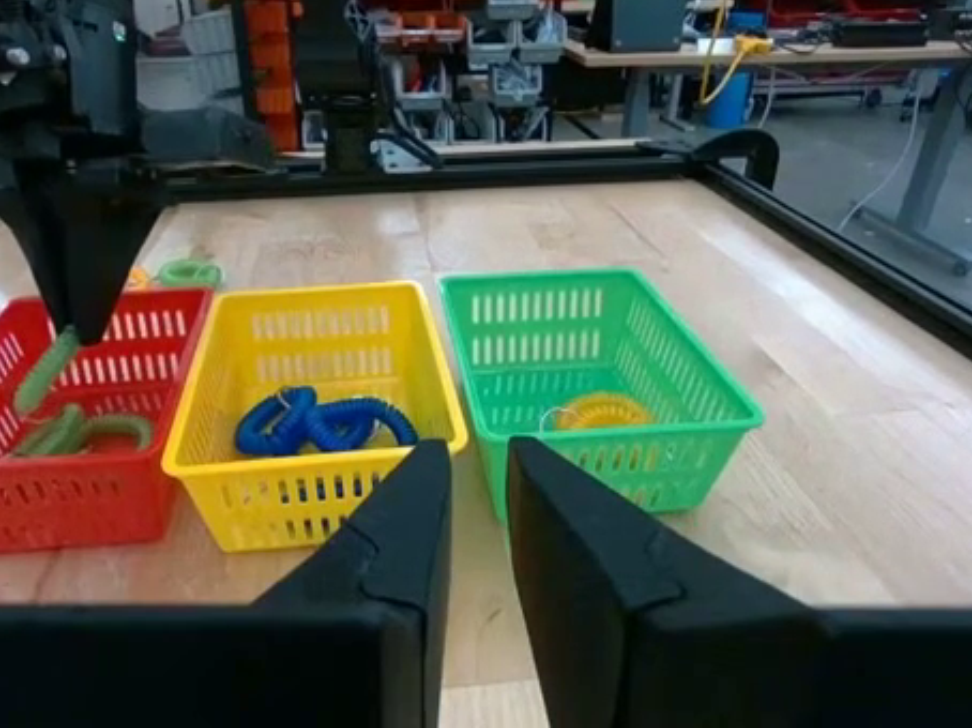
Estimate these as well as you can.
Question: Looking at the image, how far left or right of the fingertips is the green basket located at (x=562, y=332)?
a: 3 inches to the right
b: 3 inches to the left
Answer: a: 3 inches to the right

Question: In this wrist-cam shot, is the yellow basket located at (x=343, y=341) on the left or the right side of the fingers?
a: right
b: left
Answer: b: left

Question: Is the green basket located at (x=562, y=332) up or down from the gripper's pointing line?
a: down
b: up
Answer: a: down

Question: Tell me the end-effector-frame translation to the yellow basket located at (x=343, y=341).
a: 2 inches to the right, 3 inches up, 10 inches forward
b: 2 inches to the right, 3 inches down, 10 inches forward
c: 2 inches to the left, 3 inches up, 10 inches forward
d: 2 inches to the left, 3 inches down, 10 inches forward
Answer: d: 2 inches to the left, 3 inches down, 10 inches forward

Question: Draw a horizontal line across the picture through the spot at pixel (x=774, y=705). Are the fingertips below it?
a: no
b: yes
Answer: a: no

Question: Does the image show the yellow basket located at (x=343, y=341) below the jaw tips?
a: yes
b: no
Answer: b: no

